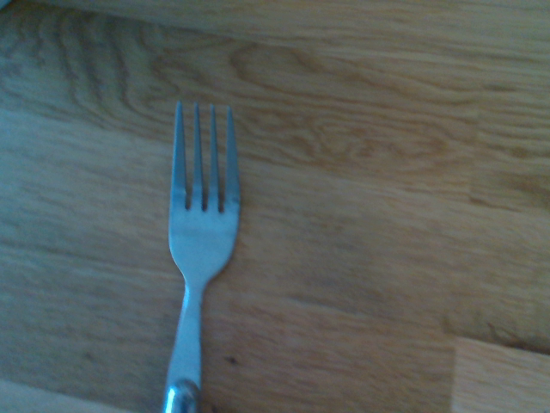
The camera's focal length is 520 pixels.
Operator: Estimate depth: the fork. Tell me briefly.
Robot: Approximately 20.3 cm.
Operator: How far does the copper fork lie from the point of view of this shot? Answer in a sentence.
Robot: This image doesn't seem to have a copper fork in it.
